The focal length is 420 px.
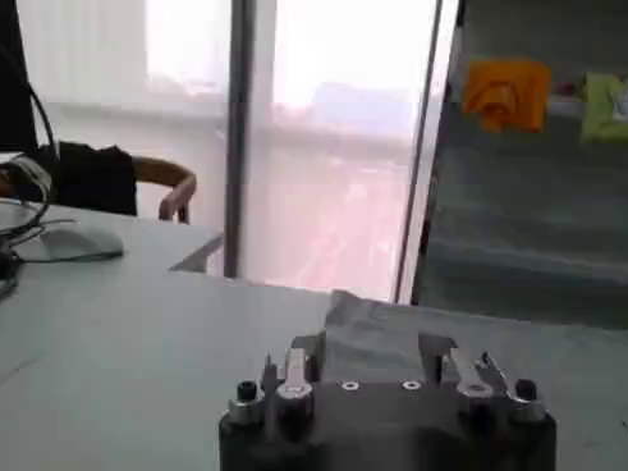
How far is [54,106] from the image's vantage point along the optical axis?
181.9cm

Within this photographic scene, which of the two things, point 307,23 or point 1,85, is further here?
point 307,23

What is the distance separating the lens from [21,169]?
1.355m

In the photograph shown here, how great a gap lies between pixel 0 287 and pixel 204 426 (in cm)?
29.8

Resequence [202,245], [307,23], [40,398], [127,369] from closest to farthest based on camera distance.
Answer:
1. [40,398]
2. [127,369]
3. [202,245]
4. [307,23]

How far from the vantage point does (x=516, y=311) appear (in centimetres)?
134.1

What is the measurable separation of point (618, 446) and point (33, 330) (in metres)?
0.493

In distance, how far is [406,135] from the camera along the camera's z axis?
1.519 m

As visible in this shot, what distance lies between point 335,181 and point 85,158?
0.873 m

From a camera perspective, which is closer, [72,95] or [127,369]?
[127,369]

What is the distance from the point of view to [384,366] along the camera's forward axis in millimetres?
374

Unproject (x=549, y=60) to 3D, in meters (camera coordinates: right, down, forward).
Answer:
(0.708, -0.526, 1.214)

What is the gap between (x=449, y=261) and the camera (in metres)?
1.339

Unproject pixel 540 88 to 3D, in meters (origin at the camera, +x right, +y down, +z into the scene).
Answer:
(0.494, -0.320, 0.882)

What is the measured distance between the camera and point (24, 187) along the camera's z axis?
1365mm

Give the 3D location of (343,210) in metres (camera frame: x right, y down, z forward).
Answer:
(0.118, -0.097, 1.646)

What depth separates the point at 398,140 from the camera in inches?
60.27

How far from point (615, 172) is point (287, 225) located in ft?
3.792

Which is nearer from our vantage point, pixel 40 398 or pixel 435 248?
pixel 40 398

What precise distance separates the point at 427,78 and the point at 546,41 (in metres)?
0.379

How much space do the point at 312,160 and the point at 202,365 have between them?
133.1 centimetres

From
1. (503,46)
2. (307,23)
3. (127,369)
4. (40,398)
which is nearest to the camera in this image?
(40,398)

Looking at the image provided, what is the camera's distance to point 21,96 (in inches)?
28.98
